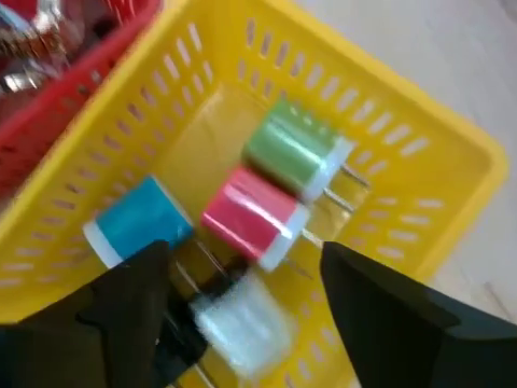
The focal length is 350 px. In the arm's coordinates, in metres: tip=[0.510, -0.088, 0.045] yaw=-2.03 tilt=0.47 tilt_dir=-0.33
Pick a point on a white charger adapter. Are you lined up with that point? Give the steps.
White charger adapter: pixel (238, 317)
Going straight down, the gripper lands at: (244, 251)
Error right in the picture ≈ -0.003 m
Error up in the picture ≈ -0.024 m
Picture right, in the arm's axes = (cos(yaw), sin(yaw)) = (cos(-2.03), sin(-2.03)) = (-0.443, -0.896)
Picture up, in the arm's axes = (-sin(yaw), cos(yaw)) = (0.896, -0.443)
Move = error right × picture right + error up × picture up = -0.003 × (-0.443, -0.896) + (-0.024) × (0.896, -0.443) = (-0.020, 0.013) m
Goal = tip + move = (0.510, -0.088) + (-0.020, 0.013) = (0.490, -0.075) m
Distance to move = √((-0.020)² + 0.013²) = 0.024 m
Lined up (within 0.02 m)? 0.024 ≥ 0.02, so no
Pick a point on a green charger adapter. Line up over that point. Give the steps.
Green charger adapter: pixel (292, 146)
Going straight down, the gripper lands at: (244, 251)
Error right in the picture ≈ 0.018 m
Error up in the picture ≈ 0.039 m
Picture right, in the arm's axes = (cos(yaw), sin(yaw)) = (cos(-2.03), sin(-2.03)) = (-0.443, -0.896)
Picture up, in the arm's axes = (-sin(yaw), cos(yaw)) = (0.896, -0.443)
Move = error right × picture right + error up × picture up = 0.018 × (-0.443, -0.896) + 0.039 × (0.896, -0.443) = (0.027, -0.033) m
Goal = tip + move = (0.510, -0.088) + (0.027, -0.033) = (0.537, -0.121) m
Distance to move = √(0.027² + (-0.033)²) = 0.043 m
Lined up before moving (within 0.02 m)? 0.043 ≥ 0.02, so no
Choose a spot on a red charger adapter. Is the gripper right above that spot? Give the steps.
Red charger adapter: pixel (251, 210)
Going straight down, the gripper lands at: (244, 251)
Error right in the picture ≈ 0.003 m
Error up in the picture ≈ 0.015 m
Picture right, in the arm's axes = (cos(yaw), sin(yaw)) = (cos(-2.03), sin(-2.03)) = (-0.443, -0.896)
Picture up, in the arm's axes = (-sin(yaw), cos(yaw)) = (0.896, -0.443)
Move = error right × picture right + error up × picture up = 0.003 × (-0.443, -0.896) + 0.015 × (0.896, -0.443) = (0.012, -0.009) m
Goal = tip + move = (0.510, -0.088) + (0.012, -0.009) = (0.522, -0.097) m
Distance to move = √(0.012² + (-0.009)²) = 0.015 m
Lined up (within 0.02 m)? 0.015 < 0.02, so yes
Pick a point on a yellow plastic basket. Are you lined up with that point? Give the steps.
Yellow plastic basket: pixel (385, 128)
Going straight down, the gripper lands at: (244, 251)
Error right in the picture ≈ 0.049 m
Error up in the picture ≈ 0.043 m
Picture right, in the arm's axes = (cos(yaw), sin(yaw)) = (cos(-2.03), sin(-2.03)) = (-0.443, -0.896)
Picture up, in the arm's axes = (-sin(yaw), cos(yaw)) = (0.896, -0.443)
Move = error right × picture right + error up × picture up = 0.049 × (-0.443, -0.896) + 0.043 × (0.896, -0.443) = (0.017, -0.063) m
Goal = tip + move = (0.510, -0.088) + (0.017, -0.063) = (0.527, -0.151) m
Distance to move = √(0.017² + (-0.063)²) = 0.065 m
Lined up (within 0.02 m)? 0.065 ≥ 0.02, so no
